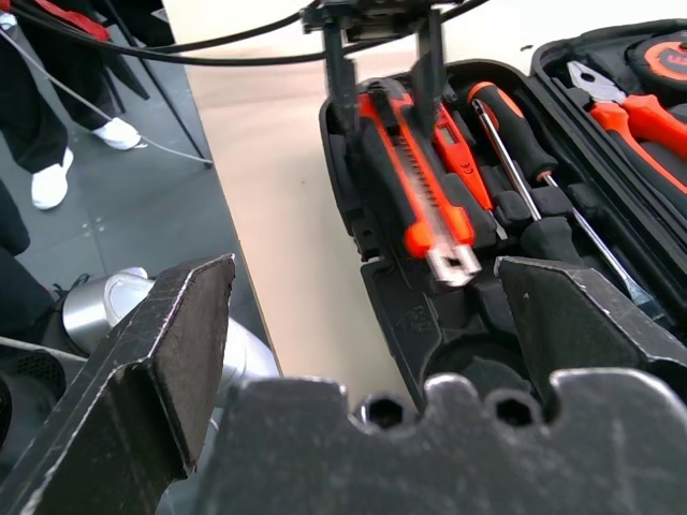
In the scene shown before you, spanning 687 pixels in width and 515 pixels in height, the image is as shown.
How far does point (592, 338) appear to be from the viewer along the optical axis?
0.224 feet

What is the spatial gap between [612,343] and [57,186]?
1.586 metres

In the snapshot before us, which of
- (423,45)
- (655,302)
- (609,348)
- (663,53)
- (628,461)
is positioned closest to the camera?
(628,461)

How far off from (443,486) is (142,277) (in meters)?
0.426

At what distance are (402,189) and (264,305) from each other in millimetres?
94

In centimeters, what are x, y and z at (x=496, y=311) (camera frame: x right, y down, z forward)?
(7.1, 2.6, 19.2)

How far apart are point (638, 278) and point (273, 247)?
18.8cm

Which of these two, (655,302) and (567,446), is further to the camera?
(655,302)

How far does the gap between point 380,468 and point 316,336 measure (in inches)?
6.82

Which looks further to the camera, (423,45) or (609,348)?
(423,45)

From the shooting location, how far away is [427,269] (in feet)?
0.627

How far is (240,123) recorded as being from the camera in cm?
31.5

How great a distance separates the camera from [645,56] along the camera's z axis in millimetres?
280

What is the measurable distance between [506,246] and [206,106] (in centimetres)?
24.6

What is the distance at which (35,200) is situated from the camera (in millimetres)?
1290

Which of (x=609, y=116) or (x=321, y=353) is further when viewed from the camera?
(x=609, y=116)

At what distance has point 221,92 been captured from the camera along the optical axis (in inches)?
13.31

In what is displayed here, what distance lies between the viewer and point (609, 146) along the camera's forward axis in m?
0.235

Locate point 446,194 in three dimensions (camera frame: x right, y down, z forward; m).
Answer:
(0.050, -0.029, 0.202)

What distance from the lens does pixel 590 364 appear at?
69 mm

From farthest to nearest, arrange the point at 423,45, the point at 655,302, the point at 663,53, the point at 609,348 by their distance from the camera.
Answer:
the point at 663,53, the point at 423,45, the point at 655,302, the point at 609,348

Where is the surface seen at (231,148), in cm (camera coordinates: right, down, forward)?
(-7.7, -7.5, 30.1)

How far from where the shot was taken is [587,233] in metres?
0.218
